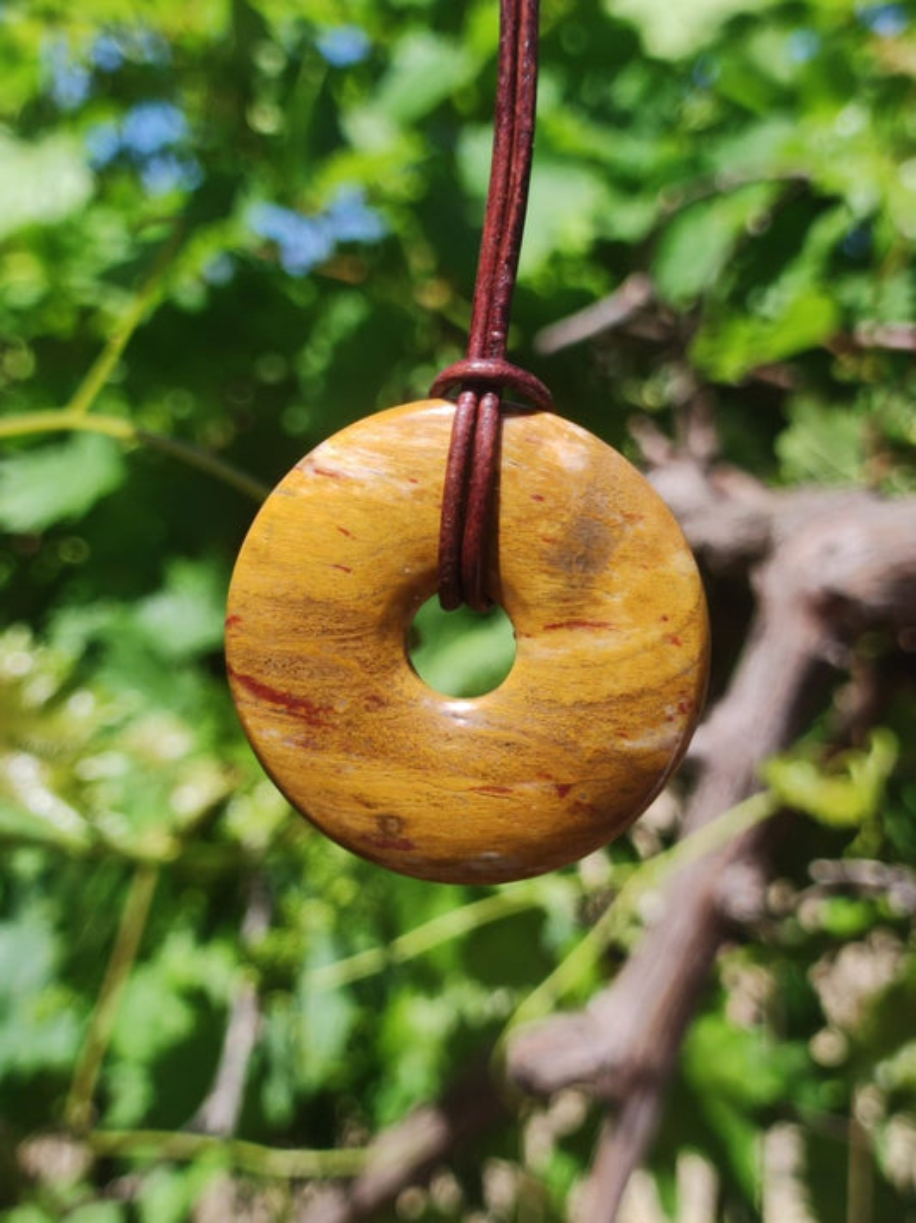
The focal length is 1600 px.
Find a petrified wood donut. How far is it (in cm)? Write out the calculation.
Location: (554, 689)
Edges: (231, 590), (698, 710)
Size in the image = √((698 - 231)² + (710 - 590)²) = 482 px
Physical size ≈ 4.2 cm
Depth = focal length · physical size / size in the image = 1600 · 4.2 / 482 = 13.9 cm
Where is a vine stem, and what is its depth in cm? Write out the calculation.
Location: (631, 904)
Edges: (497, 1041), (769, 790)
Size in the image = √((769 - 497)² + (1041 - 790)²) = 370 px
Physical size ≈ 5.4 cm
Depth = focal length · physical size / size in the image = 1600 · 5.4 / 370 = 23.4 cm
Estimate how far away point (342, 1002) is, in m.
0.246
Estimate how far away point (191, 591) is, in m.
0.234
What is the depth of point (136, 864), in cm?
24.0
